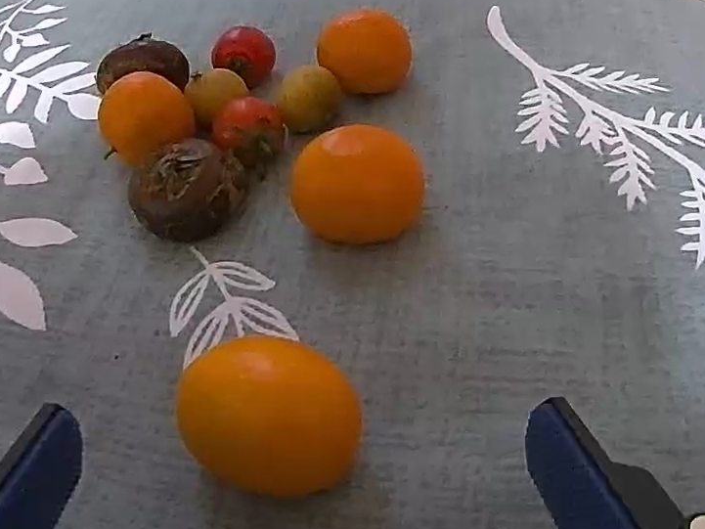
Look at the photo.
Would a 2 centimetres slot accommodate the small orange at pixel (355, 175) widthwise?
No.
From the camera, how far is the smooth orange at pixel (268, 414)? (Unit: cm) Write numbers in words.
Twelve centimetres.
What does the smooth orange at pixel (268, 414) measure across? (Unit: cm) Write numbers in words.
Four centimetres.
